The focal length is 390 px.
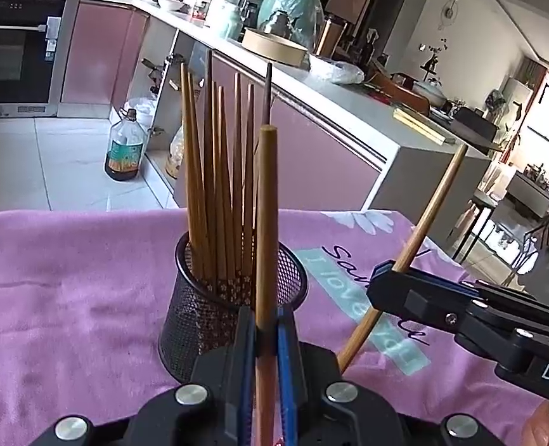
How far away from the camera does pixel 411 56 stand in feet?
14.16

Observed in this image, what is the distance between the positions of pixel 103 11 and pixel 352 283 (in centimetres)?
213.9

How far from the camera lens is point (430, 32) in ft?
13.70

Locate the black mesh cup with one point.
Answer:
(234,299)

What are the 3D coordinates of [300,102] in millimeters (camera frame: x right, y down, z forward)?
(67, -308, 968)

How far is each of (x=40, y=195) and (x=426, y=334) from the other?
1586 millimetres

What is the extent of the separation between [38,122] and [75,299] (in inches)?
84.38

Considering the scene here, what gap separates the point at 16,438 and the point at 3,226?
0.20 metres

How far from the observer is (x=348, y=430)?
0.07 m

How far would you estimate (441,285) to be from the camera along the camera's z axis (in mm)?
165

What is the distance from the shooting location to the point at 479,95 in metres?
5.12

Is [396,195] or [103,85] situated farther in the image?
[103,85]

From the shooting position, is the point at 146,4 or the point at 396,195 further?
the point at 146,4

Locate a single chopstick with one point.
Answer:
(265, 252)

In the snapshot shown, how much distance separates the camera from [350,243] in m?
0.52

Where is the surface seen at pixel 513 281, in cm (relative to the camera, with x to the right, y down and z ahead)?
(221.5, 54.4, 309.5)

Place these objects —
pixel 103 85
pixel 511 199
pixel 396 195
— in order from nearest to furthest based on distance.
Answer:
pixel 396 195 → pixel 103 85 → pixel 511 199

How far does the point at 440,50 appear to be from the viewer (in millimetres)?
4374

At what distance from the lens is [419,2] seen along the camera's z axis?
12.980 ft
